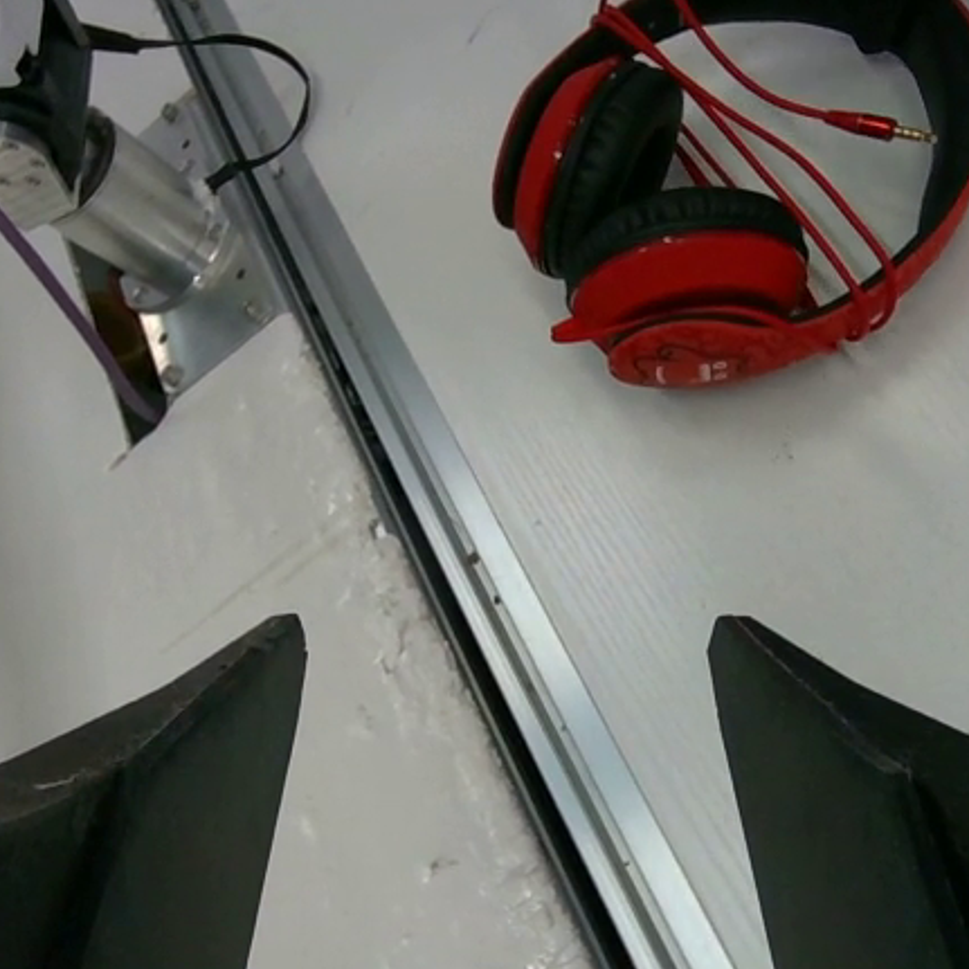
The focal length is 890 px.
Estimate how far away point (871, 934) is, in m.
0.086
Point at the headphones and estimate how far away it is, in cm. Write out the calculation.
Location: (684, 279)
Endpoints: (509, 125), (960, 219)
Apparent size = √((960 - 509)² + (219 - 125)²) = 461 px
Actual size ≈ 16.9 cm
Depth = focal length × actual size / apparent size = 890 × 16.9 / 461 = 32.6 cm
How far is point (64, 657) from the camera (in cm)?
47.6
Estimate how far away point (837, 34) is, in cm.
38.3
